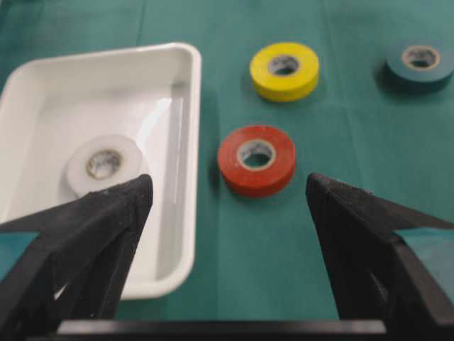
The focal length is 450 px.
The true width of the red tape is 73 millimeters.
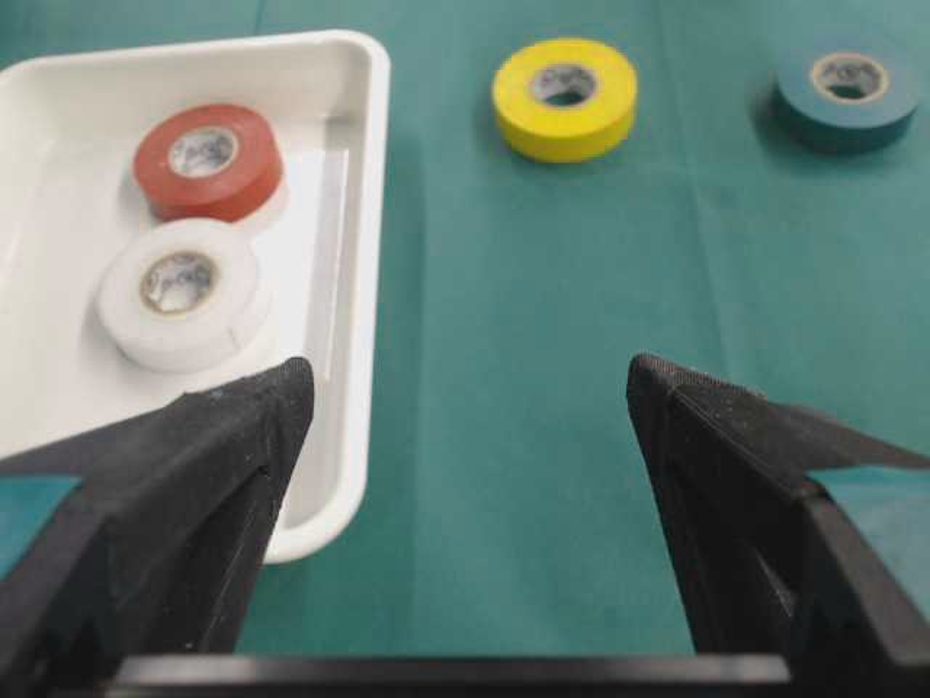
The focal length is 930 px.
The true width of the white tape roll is 74 millimeters.
